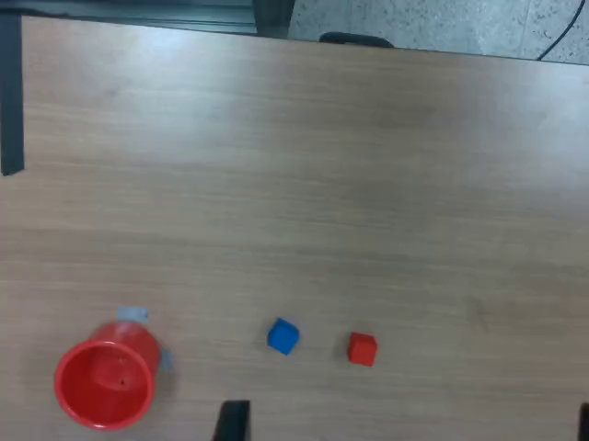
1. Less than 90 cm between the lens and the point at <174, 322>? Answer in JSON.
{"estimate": true}
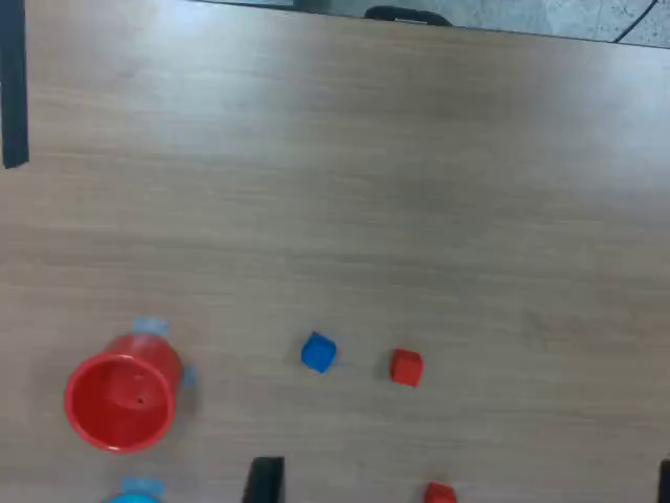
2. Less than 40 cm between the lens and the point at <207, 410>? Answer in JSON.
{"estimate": false}
